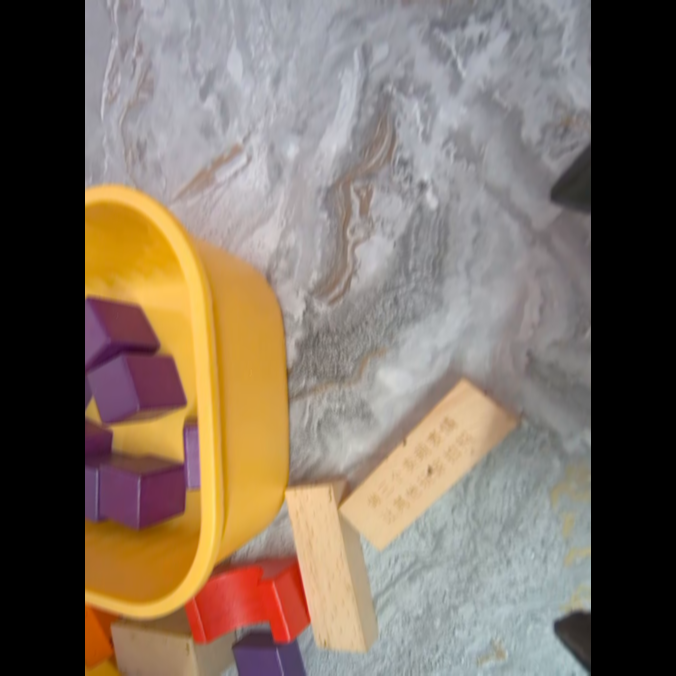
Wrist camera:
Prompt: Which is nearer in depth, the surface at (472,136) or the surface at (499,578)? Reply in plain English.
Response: It looks like the surface at (499,578) is nearer.

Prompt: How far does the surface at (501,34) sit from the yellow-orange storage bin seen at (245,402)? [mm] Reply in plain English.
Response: Around 159 millimeters, point to point.

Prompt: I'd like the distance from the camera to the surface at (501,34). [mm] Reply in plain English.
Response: Maybe 171 millimeters.

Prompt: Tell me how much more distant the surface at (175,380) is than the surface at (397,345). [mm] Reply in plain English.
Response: It's 46 millimeters farther away.

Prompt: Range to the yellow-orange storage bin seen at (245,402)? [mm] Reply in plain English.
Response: Estimated at 156 millimeters.

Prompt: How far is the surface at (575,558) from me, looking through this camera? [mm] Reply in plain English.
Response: 137 millimeters or so.

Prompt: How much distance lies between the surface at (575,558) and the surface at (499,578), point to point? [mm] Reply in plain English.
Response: Estimated: 28 millimeters.

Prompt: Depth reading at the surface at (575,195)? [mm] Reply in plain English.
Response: That's 93 millimeters.

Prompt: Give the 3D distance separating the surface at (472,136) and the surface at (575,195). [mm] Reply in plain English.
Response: Roughly 90 millimeters.

